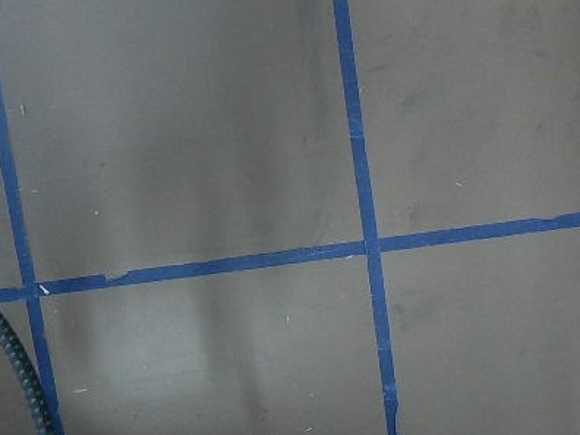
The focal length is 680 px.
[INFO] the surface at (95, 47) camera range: 482 millimeters
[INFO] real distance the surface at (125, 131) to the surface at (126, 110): 14 millimeters
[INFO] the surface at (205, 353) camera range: 491 millimeters
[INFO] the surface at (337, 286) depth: 479 millimeters
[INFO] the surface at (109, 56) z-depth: 482 millimeters
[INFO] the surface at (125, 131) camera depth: 484 millimeters
